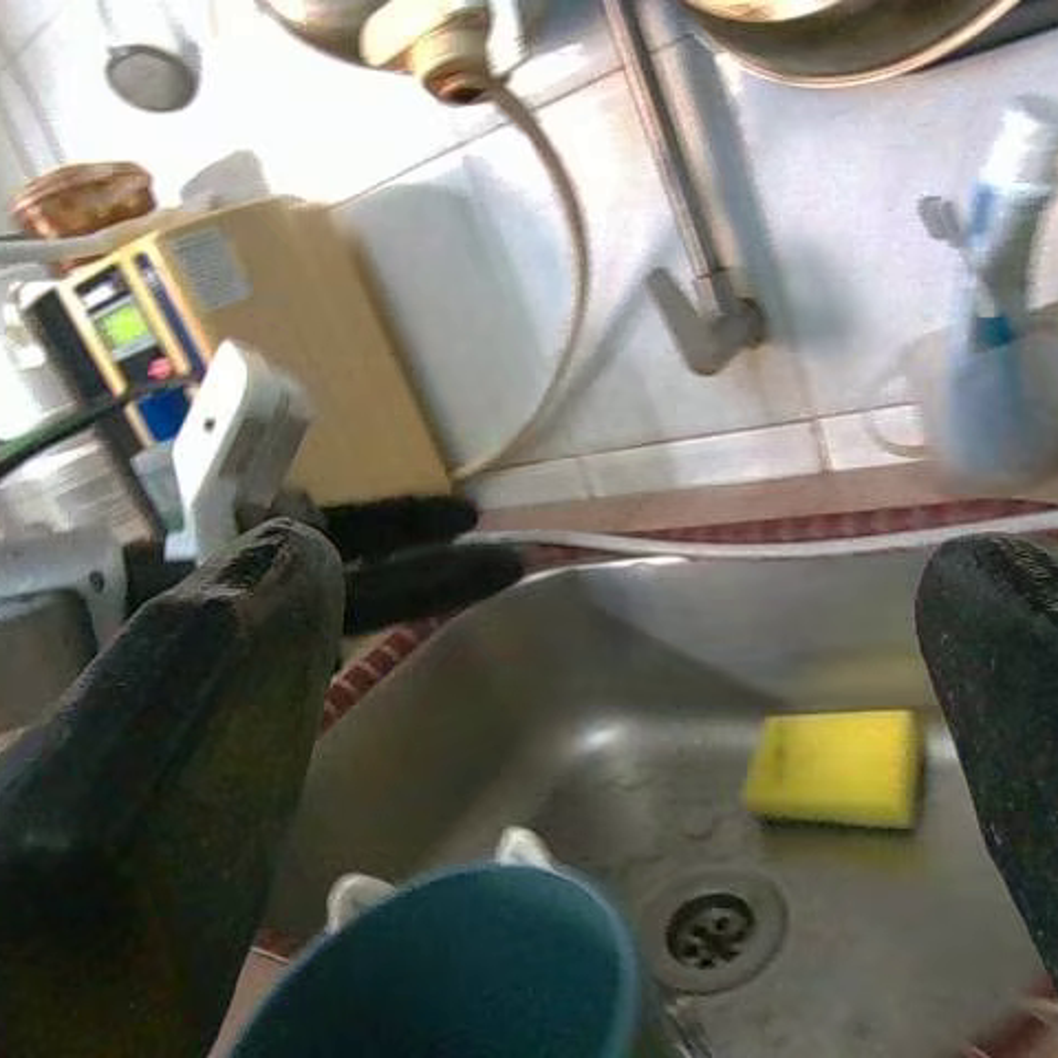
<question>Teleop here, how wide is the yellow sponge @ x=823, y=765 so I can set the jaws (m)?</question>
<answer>0.065 m.</answer>
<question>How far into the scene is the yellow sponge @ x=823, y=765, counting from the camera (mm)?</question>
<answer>529 mm.</answer>
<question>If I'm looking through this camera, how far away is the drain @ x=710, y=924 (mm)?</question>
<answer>499 mm.</answer>
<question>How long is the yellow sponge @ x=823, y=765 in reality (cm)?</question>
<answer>9.8 cm.</answer>
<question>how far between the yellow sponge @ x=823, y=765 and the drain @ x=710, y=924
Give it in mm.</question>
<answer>112 mm.</answer>
